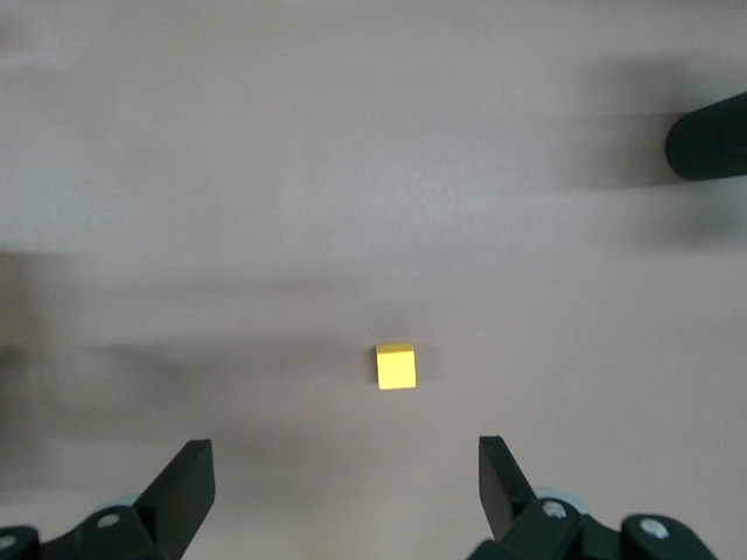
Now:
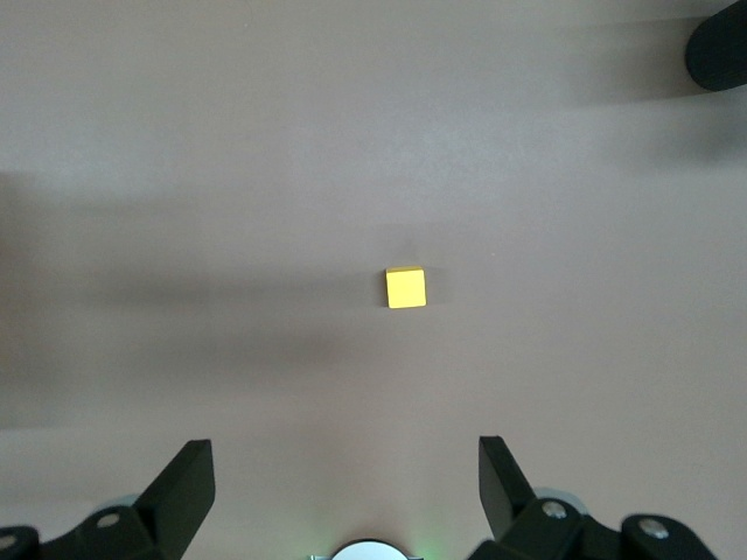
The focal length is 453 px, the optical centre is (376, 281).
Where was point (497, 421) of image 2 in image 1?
hidden
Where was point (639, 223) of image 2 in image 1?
[625, 304]
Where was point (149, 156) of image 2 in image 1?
[139, 231]
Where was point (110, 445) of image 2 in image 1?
hidden
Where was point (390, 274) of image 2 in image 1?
[381, 354]
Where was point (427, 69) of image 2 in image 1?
[419, 153]
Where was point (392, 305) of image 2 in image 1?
[382, 385]
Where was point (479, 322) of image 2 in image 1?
[468, 400]
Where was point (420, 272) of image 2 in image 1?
[411, 352]
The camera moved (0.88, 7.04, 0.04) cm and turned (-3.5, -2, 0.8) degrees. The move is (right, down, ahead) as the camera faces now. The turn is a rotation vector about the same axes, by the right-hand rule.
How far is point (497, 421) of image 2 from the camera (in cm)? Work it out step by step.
Same point in image 1: hidden, so can't triangulate
Estimated depth: about 68.4 cm
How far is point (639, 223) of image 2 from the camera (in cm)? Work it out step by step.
Same point in image 1: (625, 304)
Lens distortion: small
With the camera's turn undone = (625, 304) rotated by (3.5, 2, -0.8) degrees = (646, 273)
Parallax in y = 273 - 223 = 50 px
Pixels from centre = 273 - 281 = -8 px
Depth = (focal length * move down - pixels from centre * move ahead) / parallax = (453 * 7.04 - (-8) * 0.04) / 50 = (3189.12 - (-0.32)) / 50 = 3189.44 / 50 = 63.8 cm
